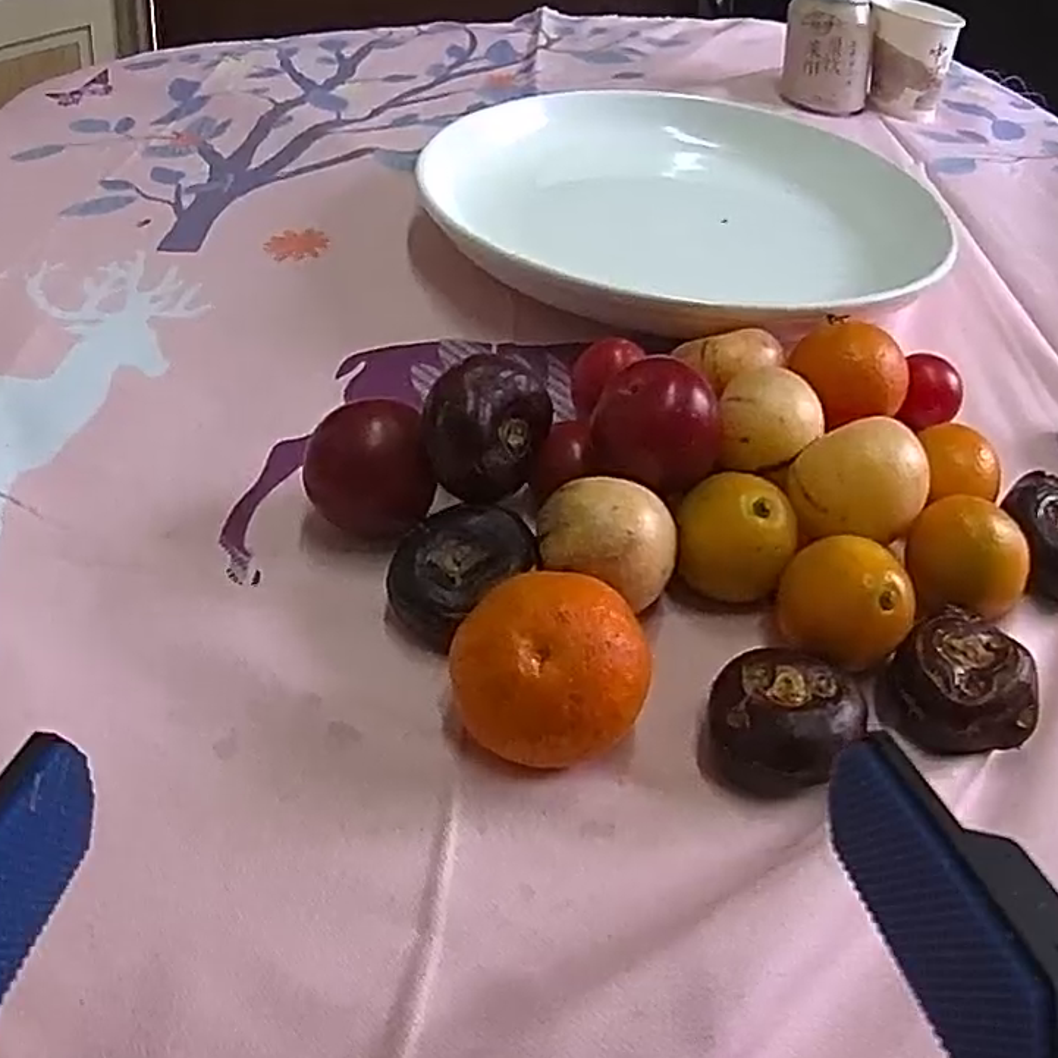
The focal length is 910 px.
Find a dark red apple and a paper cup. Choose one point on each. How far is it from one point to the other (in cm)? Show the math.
Dark red apple: pixel (655, 417), depth ≈ 24.7 cm
Paper cup: pixel (914, 38), depth ≈ 52.5 cm
Offset in the image plane ≈ 40.6 cm
Depth offset = 52.5 − 24.7 = 27.8 cm
Distance = √(offset in the image plane² + depth offset²) = √(40.6² + 27.8²) = 49.2 cm
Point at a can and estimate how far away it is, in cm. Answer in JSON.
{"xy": [825, 59], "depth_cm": 54.9}
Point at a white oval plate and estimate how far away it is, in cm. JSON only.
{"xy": [646, 212], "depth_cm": 42.6}
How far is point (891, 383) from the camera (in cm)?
28.3
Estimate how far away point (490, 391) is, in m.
0.252
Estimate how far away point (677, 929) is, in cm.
17.7
